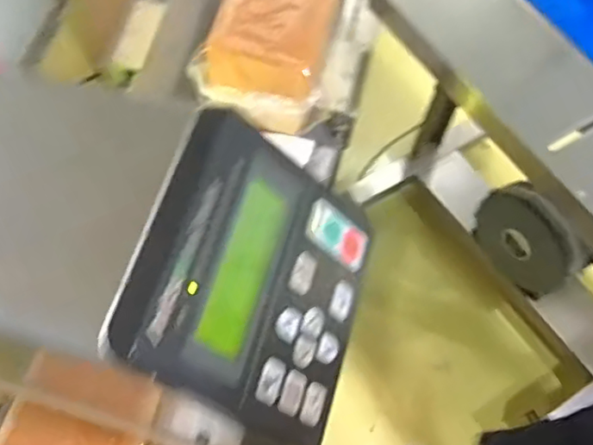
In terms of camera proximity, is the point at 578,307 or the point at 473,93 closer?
the point at 473,93

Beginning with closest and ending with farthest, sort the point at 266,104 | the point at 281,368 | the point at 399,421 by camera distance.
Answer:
the point at 281,368
the point at 266,104
the point at 399,421

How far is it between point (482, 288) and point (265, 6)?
3.165 feet

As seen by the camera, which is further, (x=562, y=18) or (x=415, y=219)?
(x=415, y=219)

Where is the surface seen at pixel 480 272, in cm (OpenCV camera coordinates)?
(44.5, 12.8, 150.1)

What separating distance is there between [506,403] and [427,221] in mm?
472

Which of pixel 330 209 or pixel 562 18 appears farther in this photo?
pixel 562 18

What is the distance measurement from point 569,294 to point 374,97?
0.628m

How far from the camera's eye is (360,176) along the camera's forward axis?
154.0 centimetres

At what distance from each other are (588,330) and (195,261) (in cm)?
126.8

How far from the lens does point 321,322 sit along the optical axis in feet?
1.155

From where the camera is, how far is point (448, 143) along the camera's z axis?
1.564 meters

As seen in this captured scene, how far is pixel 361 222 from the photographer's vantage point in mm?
1521

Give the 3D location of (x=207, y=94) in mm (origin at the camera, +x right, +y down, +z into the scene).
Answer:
(-123, -169, 814)

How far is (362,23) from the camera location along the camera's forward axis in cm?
101.7

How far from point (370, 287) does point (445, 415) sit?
33.7 centimetres

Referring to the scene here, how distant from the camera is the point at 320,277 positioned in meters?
0.361

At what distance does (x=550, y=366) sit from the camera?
1.432m

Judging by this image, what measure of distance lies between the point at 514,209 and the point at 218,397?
1092mm

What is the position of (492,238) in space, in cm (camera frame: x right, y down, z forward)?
(42.5, 4.2, 135.7)

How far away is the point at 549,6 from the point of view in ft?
3.321

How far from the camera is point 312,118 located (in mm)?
866

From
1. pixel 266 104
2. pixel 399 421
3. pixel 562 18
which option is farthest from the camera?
pixel 399 421
